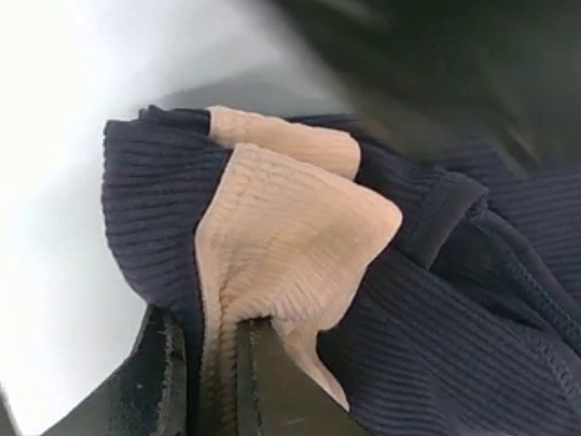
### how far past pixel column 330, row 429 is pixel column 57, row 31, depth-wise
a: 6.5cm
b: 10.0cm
a

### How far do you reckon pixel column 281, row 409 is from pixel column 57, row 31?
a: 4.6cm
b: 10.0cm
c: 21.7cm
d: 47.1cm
b

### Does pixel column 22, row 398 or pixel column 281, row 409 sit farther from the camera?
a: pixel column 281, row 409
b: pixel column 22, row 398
b

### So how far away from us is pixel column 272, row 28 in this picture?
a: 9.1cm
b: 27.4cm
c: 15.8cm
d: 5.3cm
c

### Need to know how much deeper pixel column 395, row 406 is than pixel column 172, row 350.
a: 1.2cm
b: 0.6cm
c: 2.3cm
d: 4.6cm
d

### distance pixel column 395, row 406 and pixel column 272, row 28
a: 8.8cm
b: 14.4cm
a

